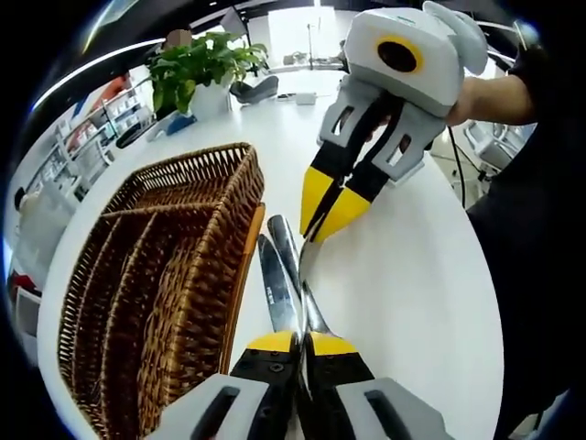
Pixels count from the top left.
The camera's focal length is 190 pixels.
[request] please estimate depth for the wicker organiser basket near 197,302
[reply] 0.099 m.
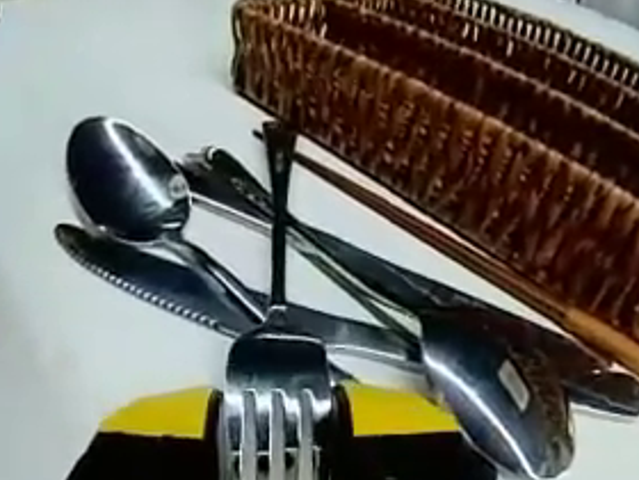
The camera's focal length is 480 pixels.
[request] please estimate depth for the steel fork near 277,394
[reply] 0.115 m.
